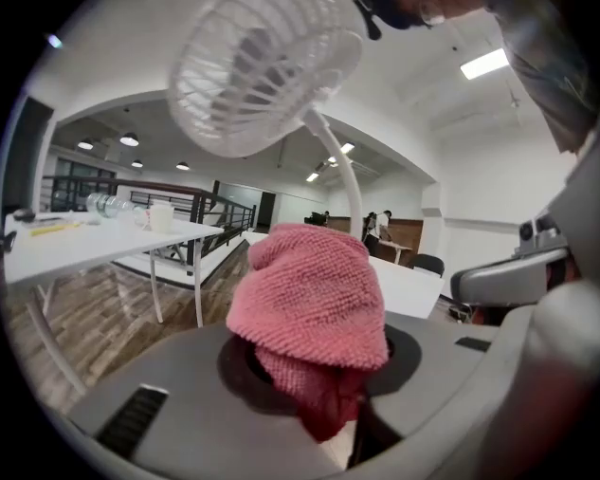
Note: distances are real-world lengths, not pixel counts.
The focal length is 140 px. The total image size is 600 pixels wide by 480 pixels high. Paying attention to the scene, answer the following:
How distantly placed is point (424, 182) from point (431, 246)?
1261mm

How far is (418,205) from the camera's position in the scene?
2412 millimetres

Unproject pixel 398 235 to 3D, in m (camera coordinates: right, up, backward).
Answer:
(2.322, 0.081, -2.914)

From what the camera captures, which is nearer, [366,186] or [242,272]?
[242,272]

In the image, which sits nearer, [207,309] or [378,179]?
[207,309]

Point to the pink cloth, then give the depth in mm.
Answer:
(311, 301), 46 mm

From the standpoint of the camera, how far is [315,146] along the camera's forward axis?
4.00m

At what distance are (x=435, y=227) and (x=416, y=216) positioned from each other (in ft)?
1.94

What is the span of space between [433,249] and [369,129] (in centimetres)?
229.7

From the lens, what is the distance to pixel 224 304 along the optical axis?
3.828 ft

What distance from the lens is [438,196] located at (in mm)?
1769

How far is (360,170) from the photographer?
3.68m

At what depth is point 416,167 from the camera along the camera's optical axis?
165.4cm

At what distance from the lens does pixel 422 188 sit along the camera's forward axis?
2.32 meters

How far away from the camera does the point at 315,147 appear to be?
405.7cm

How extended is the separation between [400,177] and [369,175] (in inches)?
42.30

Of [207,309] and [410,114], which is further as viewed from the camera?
[410,114]

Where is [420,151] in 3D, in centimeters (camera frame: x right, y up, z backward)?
(194.2, 144.8, -159.9)
